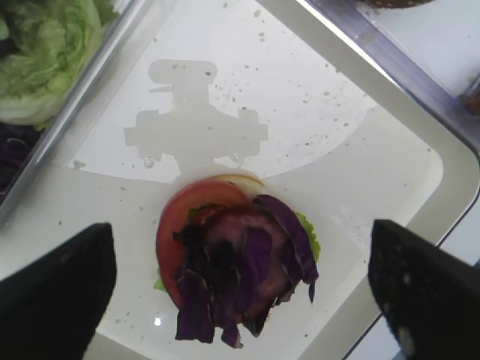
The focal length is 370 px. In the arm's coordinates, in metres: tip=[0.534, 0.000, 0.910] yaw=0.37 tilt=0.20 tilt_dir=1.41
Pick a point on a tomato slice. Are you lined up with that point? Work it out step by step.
Tomato slice: pixel (215, 191)
Spot straight below the gripper: (223, 175)
Error right in the picture ≈ -0.006 m
Error up in the picture ≈ -0.007 m
Picture right, in the arm's axes = (cos(yaw), sin(yaw)) = (cos(0.37), sin(0.37)) = (0.932, 0.362)
Picture up, in the arm's axes = (-sin(yaw), cos(yaw)) = (-0.362, 0.932)
Move = error right × picture right + error up × picture up = -0.006 × (0.932, 0.362) + (-0.007) × (-0.362, 0.932) = (-0.003, -0.009) m
Goal = tip + move = (0.534, 0.000) + (-0.003, -0.009) = (0.531, -0.009) m
Length of the move = √((-0.003)² + (-0.009)²) = 0.009 m
Lined up (within 0.02 m)? 0.009 < 0.02, so yes
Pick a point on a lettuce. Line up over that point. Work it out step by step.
Lettuce: pixel (55, 34)
Spot straight below the gripper: (223, 175)
Error right in the picture ≈ -0.086 m
Error up in the picture ≈ 0.079 m
Picture right, in the arm's axes = (cos(yaw), sin(yaw)) = (cos(0.37), sin(0.37)) = (0.932, 0.362)
Picture up, in the arm's axes = (-sin(yaw), cos(yaw)) = (-0.362, 0.932)
Move = error right × picture right + error up × picture up = -0.086 × (0.932, 0.362) + 0.079 × (-0.362, 0.932) = (-0.109, 0.042) m
Goal = tip + move = (0.534, 0.000) + (-0.109, 0.042) = (0.425, 0.042) m
Length of the move = √((-0.109)² + 0.042²) = 0.117 m
Lined up already (within 0.02 m)? 0.117 ≥ 0.02, so no
